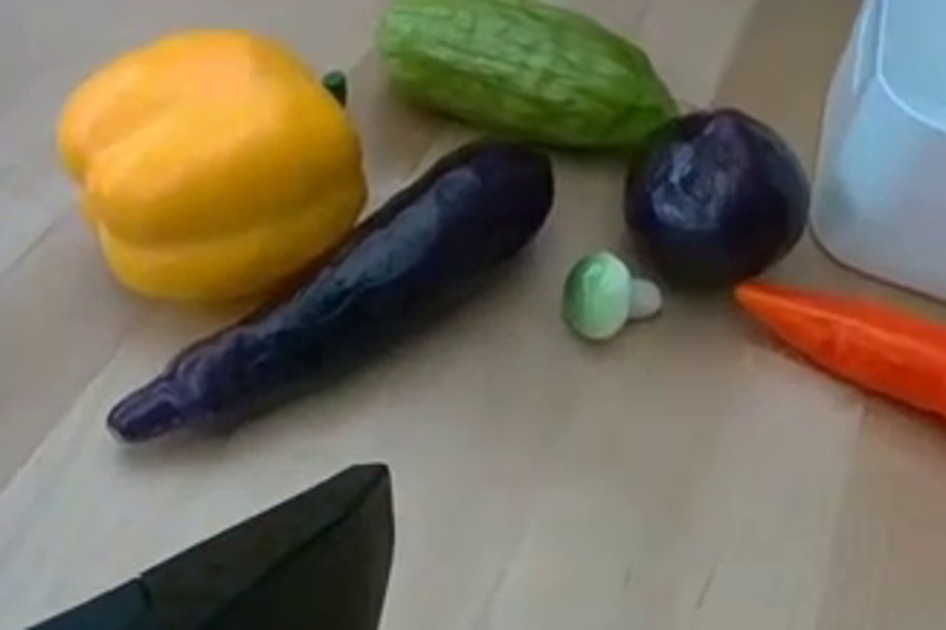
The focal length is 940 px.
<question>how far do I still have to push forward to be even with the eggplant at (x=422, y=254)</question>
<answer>19.0 centimeters</answer>
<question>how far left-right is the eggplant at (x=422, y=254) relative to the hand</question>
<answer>left 6.1 centimeters</answer>
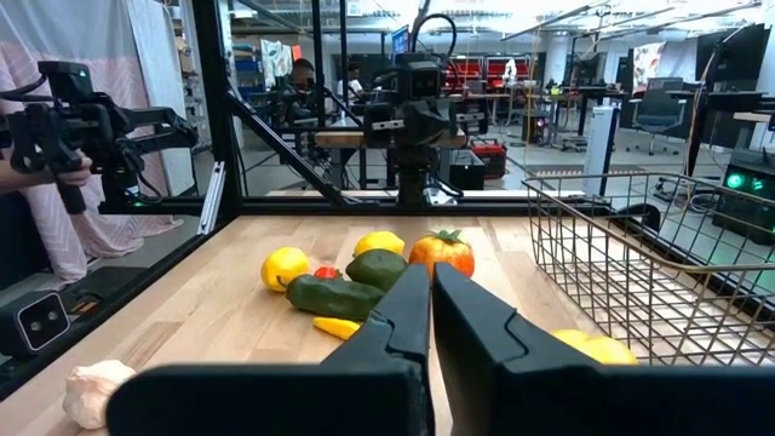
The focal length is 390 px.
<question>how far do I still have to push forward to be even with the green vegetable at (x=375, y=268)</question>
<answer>32.0 centimeters</answer>
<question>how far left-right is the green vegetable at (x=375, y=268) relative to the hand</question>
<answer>left 2.5 centimeters</answer>
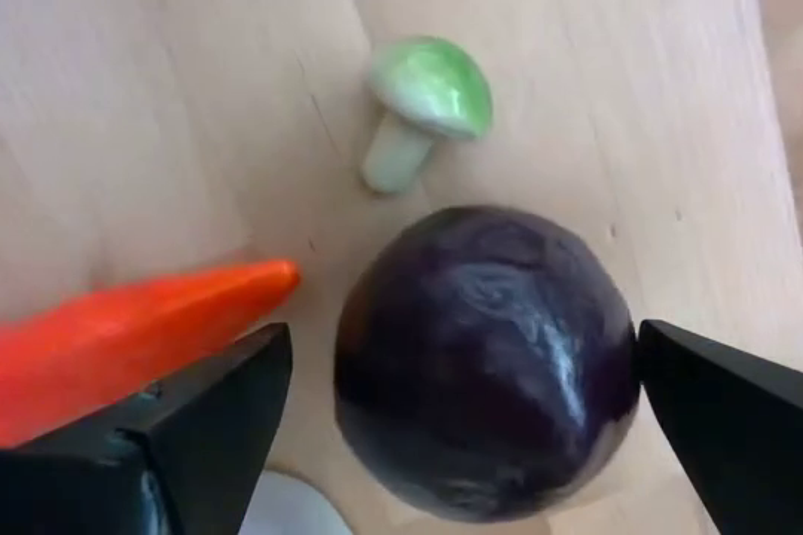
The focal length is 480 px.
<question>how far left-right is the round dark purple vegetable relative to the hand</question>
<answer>right 0.2 centimeters</answer>
